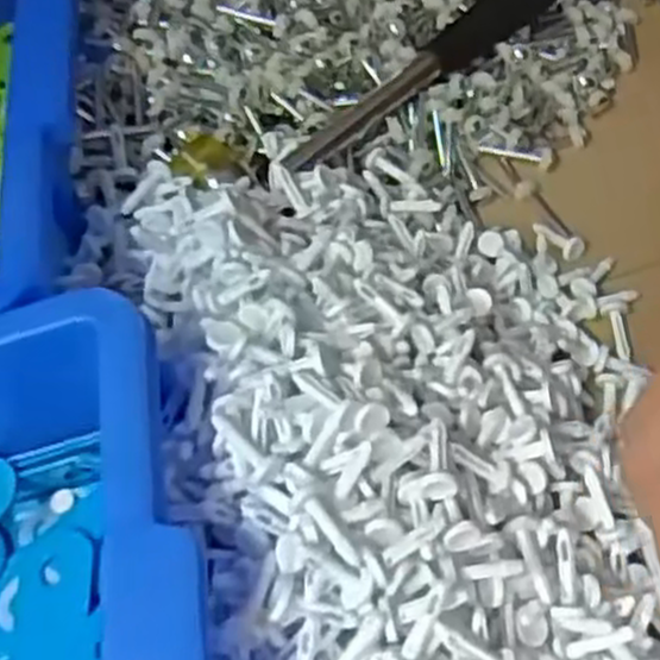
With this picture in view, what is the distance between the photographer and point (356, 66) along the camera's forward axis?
407 millimetres

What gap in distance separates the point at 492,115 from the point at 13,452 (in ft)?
0.736

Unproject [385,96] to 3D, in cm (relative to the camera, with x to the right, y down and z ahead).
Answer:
(2.4, -10.0, 39.0)

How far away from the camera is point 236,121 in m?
0.385

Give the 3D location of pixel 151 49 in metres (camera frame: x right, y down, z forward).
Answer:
(-0.076, -0.120, 0.396)

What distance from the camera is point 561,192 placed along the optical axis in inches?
15.37

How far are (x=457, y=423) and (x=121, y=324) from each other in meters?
0.105

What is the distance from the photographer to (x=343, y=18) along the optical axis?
420mm

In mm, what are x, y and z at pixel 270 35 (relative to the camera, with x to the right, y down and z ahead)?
(-27, -133, 412)

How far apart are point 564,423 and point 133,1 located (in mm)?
261

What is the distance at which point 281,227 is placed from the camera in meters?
0.342

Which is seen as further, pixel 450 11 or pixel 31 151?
pixel 450 11

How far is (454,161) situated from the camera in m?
0.396

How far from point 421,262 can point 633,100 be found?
148mm

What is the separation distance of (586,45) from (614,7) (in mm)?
32

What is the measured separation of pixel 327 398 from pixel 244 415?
0.026 m

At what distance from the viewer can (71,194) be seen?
0.371 metres

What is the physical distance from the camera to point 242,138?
15.46 inches

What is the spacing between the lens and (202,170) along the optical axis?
0.358m
